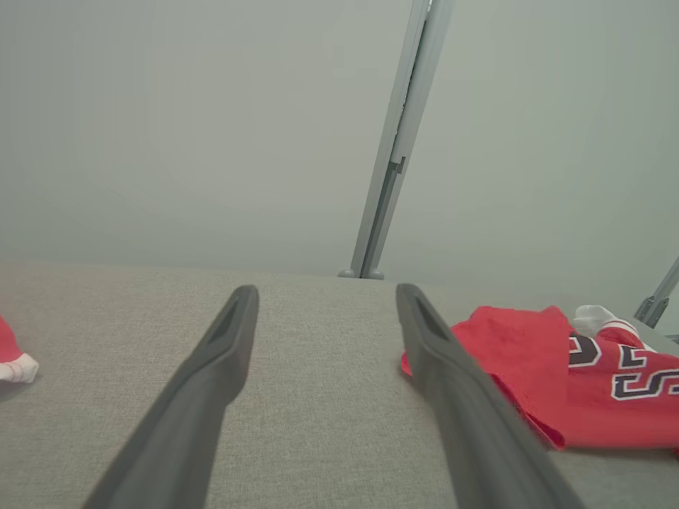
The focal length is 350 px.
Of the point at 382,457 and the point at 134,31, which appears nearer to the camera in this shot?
the point at 382,457

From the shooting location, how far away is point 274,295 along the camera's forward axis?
385 mm

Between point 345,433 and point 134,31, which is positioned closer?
point 345,433

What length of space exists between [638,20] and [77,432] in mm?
1089

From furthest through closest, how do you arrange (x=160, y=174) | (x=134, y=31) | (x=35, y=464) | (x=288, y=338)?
(x=160, y=174)
(x=134, y=31)
(x=288, y=338)
(x=35, y=464)

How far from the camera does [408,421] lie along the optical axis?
0.819 feet

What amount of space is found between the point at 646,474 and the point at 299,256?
607 millimetres

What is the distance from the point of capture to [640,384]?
0.285 meters

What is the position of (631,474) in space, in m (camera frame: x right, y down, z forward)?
(0.221, 0.166, 0.247)

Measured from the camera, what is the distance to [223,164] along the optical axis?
62.2 cm

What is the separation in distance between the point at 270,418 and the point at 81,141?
56.9cm

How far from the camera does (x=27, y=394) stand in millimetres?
207

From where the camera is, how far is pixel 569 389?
11.11 inches

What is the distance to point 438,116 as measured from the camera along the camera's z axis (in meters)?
0.697

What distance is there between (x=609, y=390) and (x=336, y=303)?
0.262 meters

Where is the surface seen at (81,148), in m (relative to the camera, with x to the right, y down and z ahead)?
(-0.418, -0.172, 0.551)

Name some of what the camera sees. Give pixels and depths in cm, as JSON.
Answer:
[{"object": "garment", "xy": [518, 367], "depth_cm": 28.3}]

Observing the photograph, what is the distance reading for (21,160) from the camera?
0.533 meters
